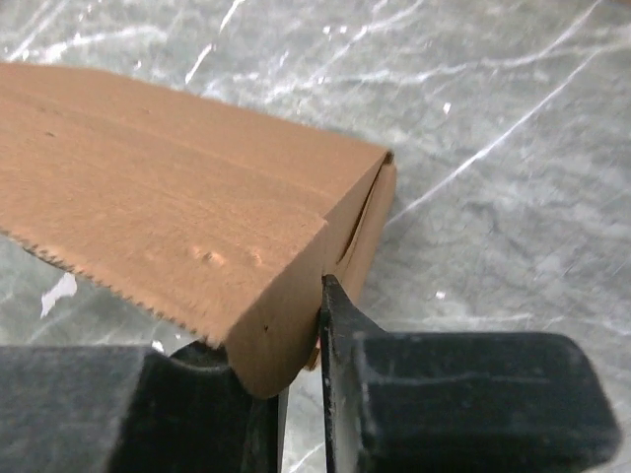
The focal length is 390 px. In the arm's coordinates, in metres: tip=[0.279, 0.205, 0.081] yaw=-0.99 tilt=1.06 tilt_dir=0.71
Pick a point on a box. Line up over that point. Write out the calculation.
Box: pixel (211, 211)
Spot straight below the gripper: (314, 277)
Offset right in the image ≈ -0.020 m
Offset up in the image ≈ 0.017 m
Image right, in the arm's axes = (cos(yaw), sin(yaw)) = (cos(-0.99), sin(-0.99)) = (0.549, -0.836)
Image up, in the arm's axes = (-sin(yaw), cos(yaw)) = (0.836, 0.549)
Move = offset right × image right + offset up × image up = -0.020 × (0.549, -0.836) + 0.017 × (0.836, 0.549) = (0.003, 0.026) m
Goal = tip + move = (0.279, 0.205) + (0.003, 0.026) = (0.282, 0.231) m
Length of the move = √(0.003² + 0.026²) = 0.026 m
Already lined up (within 0.02 m)? 0.026 ≥ 0.02, so no
